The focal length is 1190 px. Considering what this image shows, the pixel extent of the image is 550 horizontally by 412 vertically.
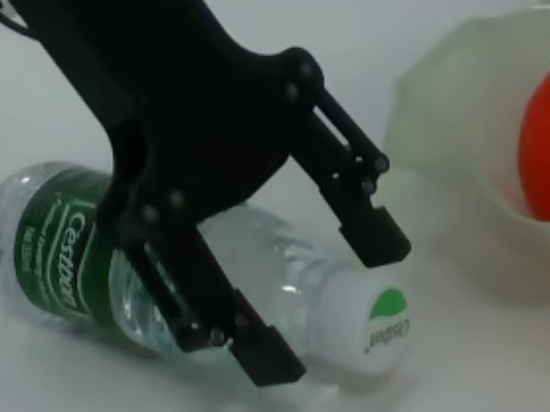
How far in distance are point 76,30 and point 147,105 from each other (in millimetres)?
29

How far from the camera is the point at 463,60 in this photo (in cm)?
50.8

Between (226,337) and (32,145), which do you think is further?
(32,145)

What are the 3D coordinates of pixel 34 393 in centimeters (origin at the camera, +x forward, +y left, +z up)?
(44.3, 8.9, -7.0)

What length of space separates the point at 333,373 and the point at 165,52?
0.142 m

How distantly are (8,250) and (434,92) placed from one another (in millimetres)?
183

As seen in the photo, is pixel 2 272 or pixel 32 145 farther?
pixel 32 145

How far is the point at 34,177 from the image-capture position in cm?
46.5

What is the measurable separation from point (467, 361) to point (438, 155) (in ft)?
0.278

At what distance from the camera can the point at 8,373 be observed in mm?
459

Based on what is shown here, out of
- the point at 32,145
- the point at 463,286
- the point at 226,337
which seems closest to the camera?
the point at 226,337

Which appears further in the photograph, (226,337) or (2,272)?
(2,272)

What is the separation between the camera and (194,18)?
33.6cm

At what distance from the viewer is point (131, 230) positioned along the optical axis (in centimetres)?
33.3

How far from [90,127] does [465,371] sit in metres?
0.325

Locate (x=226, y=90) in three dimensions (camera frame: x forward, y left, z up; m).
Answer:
(0.340, 0.014, 0.033)

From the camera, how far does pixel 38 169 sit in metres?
0.472

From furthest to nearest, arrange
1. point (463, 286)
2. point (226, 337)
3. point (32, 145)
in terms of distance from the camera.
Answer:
point (32, 145) > point (463, 286) > point (226, 337)

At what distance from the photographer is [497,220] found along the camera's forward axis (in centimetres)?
40.4

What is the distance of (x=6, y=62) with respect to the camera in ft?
2.629

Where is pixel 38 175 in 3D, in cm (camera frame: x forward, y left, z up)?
(46.6, 9.3, 1.2)

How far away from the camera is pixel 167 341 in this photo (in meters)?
0.409

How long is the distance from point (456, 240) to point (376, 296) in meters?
0.113
